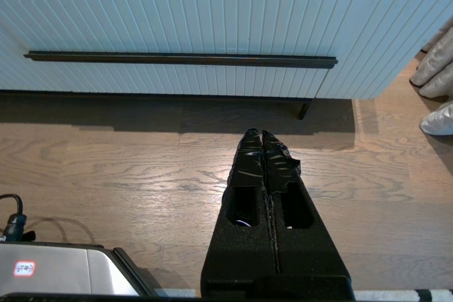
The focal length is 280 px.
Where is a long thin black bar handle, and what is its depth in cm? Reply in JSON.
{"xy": [181, 59], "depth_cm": 52.1}
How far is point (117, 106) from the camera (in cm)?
78.2
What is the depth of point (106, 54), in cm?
51.8
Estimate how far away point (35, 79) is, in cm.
61.9
